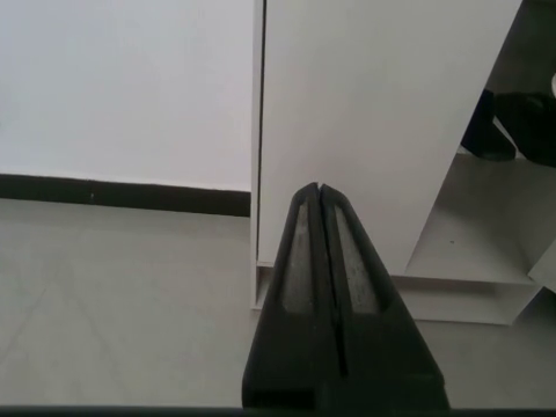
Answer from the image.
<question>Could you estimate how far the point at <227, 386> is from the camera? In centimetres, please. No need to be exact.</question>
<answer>Around 60 cm.</answer>
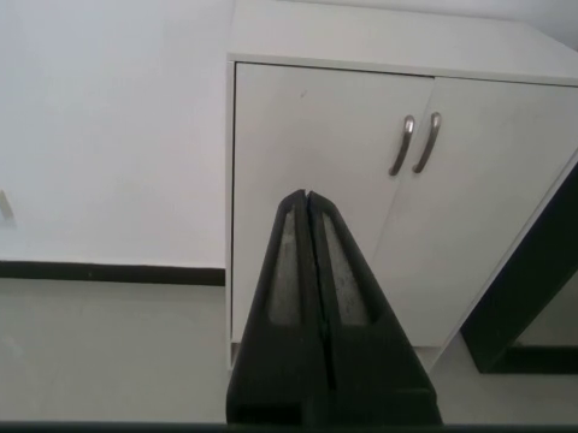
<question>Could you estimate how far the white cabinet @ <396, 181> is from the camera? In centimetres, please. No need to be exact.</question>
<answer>Around 56 cm.</answer>
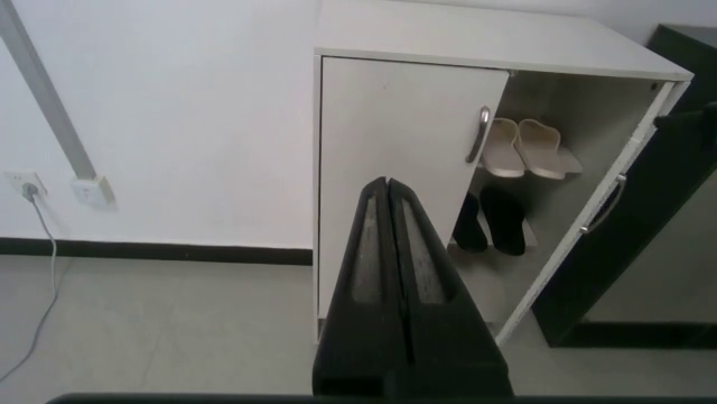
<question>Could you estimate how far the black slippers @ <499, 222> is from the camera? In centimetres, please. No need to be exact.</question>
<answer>Around 83 cm.</answer>
